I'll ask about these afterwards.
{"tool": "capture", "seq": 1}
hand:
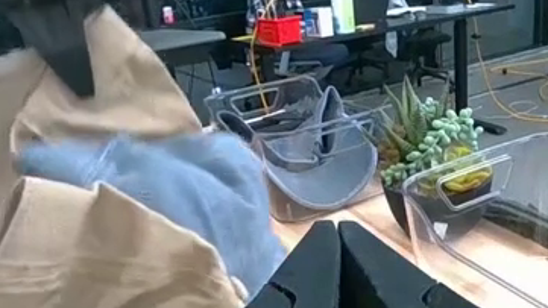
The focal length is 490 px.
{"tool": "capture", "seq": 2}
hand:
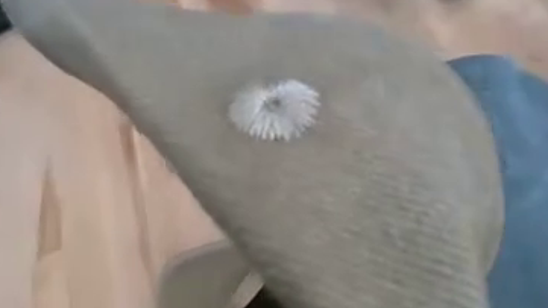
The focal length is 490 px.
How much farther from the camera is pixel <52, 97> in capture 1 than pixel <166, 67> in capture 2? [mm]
258 mm
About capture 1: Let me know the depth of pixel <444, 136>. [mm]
446 mm
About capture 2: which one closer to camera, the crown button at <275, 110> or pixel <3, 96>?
the crown button at <275, 110>
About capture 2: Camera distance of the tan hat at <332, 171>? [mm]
66 mm
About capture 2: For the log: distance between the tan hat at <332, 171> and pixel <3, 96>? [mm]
665 mm
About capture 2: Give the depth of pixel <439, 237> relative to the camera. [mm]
62 mm
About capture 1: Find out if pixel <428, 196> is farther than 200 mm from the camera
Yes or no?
yes
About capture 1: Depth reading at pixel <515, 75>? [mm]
4283 mm
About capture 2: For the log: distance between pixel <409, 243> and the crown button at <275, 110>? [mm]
26 mm
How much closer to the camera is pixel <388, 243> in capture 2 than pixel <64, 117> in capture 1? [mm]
274 mm
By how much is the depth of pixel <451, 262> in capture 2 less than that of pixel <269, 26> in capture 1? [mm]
2550 mm
